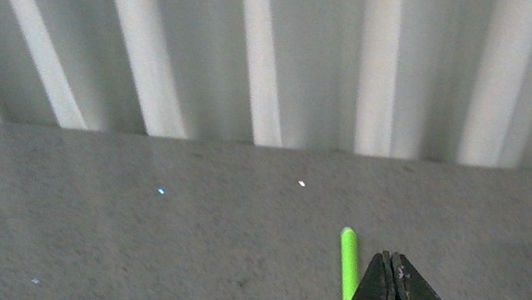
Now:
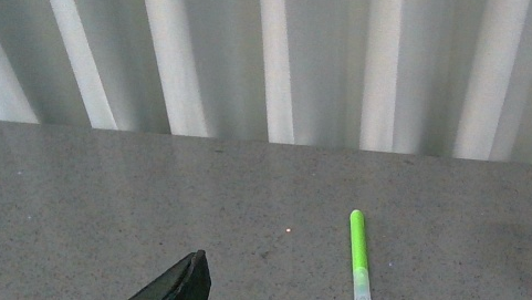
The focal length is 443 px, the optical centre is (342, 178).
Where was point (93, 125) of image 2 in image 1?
[60, 124]
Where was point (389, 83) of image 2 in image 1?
[387, 82]
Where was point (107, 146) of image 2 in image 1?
[74, 149]
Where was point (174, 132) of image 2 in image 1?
[149, 132]
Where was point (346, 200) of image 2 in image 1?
[337, 215]
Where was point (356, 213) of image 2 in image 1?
[348, 231]
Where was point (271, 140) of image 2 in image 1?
[256, 141]
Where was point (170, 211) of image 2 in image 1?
[138, 229]
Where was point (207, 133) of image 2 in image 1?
[185, 134]
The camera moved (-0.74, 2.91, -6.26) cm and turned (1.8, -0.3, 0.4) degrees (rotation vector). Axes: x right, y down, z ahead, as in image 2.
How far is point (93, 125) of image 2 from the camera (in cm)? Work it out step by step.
Match in image 1: (60, 124)
Lens distortion: small
Corrected for the turn = (60, 124) rotated by (-1.8, 0.3, -0.4) degrees = (64, 140)
Disparity in x = 64 - 93 = -29 px
Pixels from centre = 64 - 342 = -278 px
Depth = (focal length * move right - pixels from centre * move ahead) / disparity = (443 * (-0.74) - (-278) * (-6.26)) / (-29) = (-327.82 - 1740.28) / (-29) = -2068.1 / (-29) = 71.3 cm
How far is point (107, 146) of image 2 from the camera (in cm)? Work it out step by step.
Match in image 1: (74, 149)
Lens distortion: small
Corrected for the turn = (74, 149) rotated by (-1.8, 0.3, -0.4) degrees = (77, 165)
Disparity in x = 77 - 107 = -30 px
Pixels from centre = 77 - 342 = -265 px
Depth = (focal length * move right - pixels from centre * move ahead) / disparity = (443 * (-0.74) - (-265) * (-6.26)) / (-30) = (-327.82 - 1658.9) / (-30) = -1986.72 / (-30) = 66.2 cm
